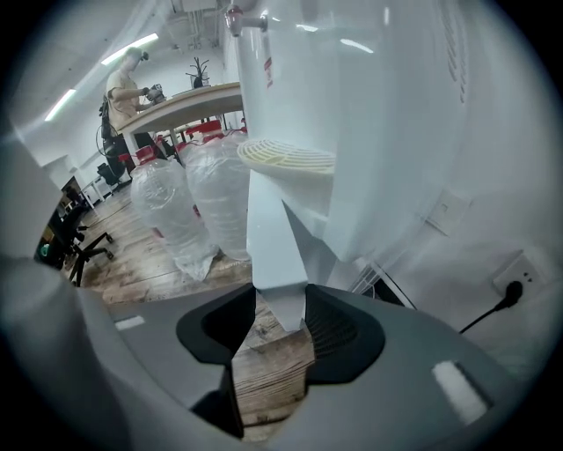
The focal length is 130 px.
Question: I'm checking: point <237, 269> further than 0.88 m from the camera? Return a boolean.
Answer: False

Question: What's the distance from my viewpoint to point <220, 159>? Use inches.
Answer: 12.3 in

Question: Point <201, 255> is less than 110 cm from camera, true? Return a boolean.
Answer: True

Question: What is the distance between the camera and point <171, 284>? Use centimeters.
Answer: 45.6 cm

